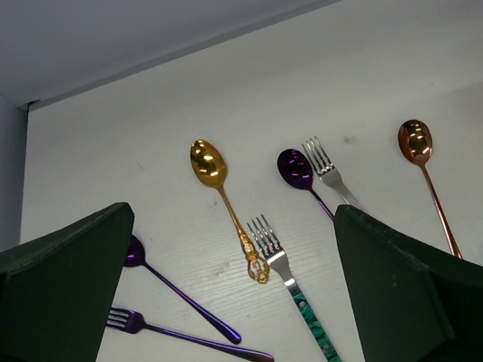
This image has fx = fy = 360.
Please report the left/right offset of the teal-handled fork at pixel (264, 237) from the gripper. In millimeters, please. Best guess: 27 millimeters to the right.
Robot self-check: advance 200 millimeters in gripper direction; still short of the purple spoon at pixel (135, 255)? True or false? False
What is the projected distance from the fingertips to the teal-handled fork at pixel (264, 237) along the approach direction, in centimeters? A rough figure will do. Close to 13 centimeters.
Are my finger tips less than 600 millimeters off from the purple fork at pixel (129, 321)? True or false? True
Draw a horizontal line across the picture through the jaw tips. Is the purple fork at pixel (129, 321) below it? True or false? True.
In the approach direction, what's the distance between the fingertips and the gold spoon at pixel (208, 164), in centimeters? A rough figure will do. 22 centimeters ahead.
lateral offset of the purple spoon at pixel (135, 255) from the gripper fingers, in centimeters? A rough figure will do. About 13 centimeters to the left.
